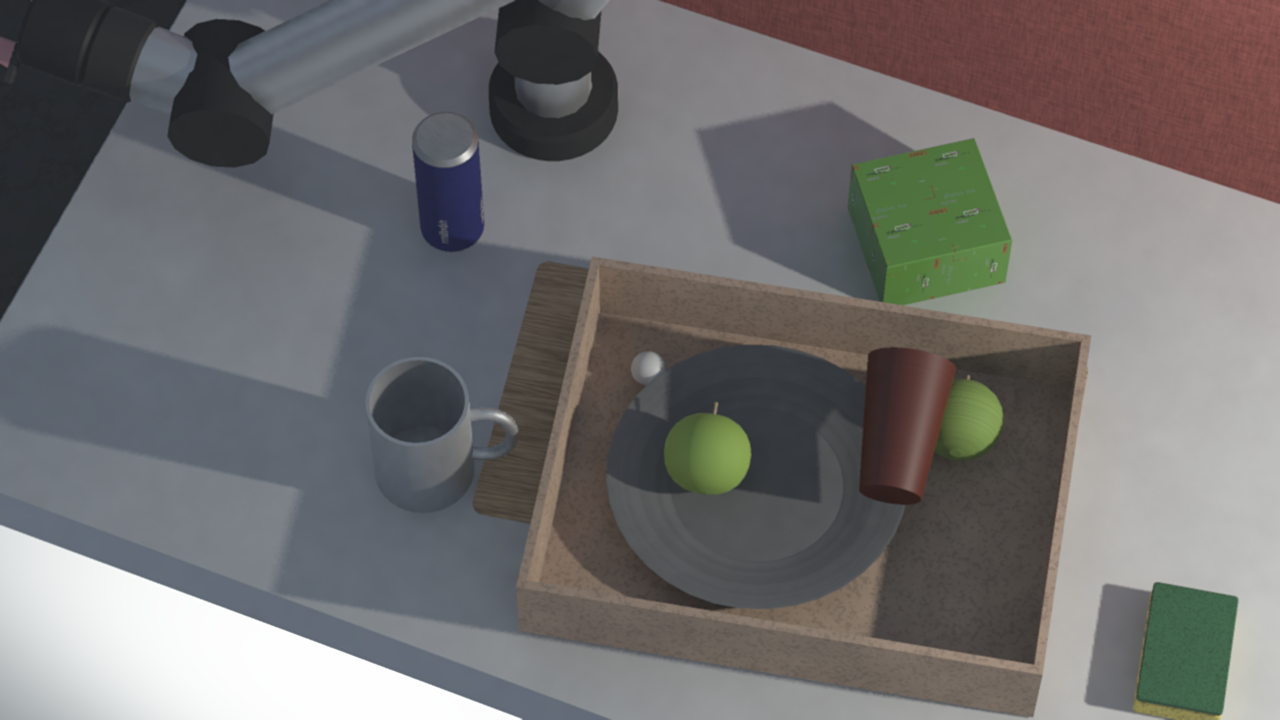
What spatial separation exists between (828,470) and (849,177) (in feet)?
0.94

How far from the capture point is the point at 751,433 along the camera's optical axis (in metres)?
2.85

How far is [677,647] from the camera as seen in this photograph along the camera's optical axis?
108.22 inches

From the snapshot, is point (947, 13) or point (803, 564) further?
point (947, 13)

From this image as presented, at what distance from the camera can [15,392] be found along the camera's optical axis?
2888mm

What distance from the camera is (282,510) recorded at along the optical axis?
2.83m

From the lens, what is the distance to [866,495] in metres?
2.78

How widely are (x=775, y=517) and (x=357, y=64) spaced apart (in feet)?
1.60

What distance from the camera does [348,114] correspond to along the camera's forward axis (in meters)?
3.02

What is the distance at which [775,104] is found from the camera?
119.29 inches

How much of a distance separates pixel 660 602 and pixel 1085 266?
499 mm

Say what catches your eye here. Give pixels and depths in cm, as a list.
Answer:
- bulb [647, 367]: 286.3 cm
- cup [902, 422]: 275.0 cm

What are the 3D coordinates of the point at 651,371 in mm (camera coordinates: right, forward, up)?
(9, 2863, -9)

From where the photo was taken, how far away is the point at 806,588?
109.00 inches

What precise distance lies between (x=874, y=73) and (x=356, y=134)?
0.44 metres

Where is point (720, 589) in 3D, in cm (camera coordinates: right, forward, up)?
(6.2, 276.9, -17.7)

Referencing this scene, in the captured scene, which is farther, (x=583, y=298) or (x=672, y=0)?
(x=672, y=0)

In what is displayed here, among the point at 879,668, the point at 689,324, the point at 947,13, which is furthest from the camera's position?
the point at 947,13
